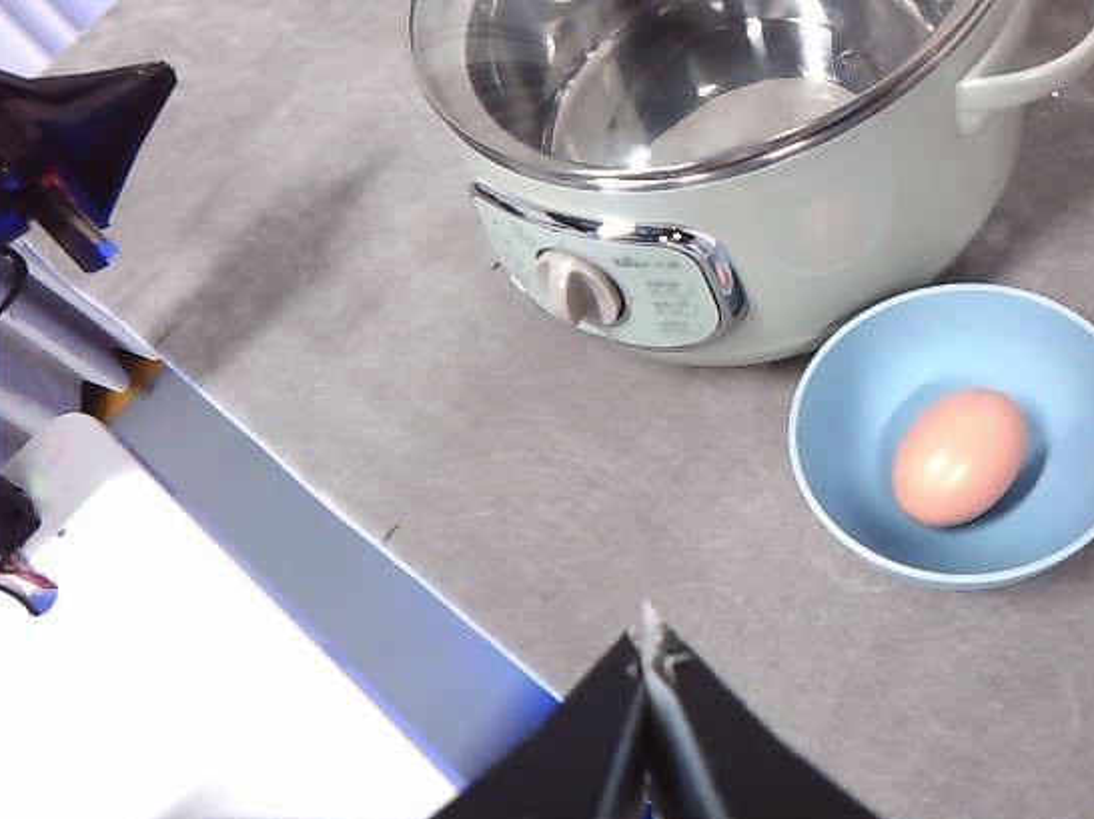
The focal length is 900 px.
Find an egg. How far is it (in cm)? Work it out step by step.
Location: (962, 451)
Edges: (905, 512), (1014, 403)
Apparent size = √((1014 - 905)² + (512 - 403)²) = 154 px
True size ≈ 5.8 cm
Distance from the camera = focal length × true size / apparent size = 900 × 5.8 / 154 = 33.9 cm
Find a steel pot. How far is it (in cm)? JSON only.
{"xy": [708, 179], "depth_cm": 30.6}
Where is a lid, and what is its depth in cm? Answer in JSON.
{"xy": [638, 95], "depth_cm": 46.8}
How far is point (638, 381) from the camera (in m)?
0.44
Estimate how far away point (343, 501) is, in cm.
45.7
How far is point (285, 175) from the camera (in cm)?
57.6
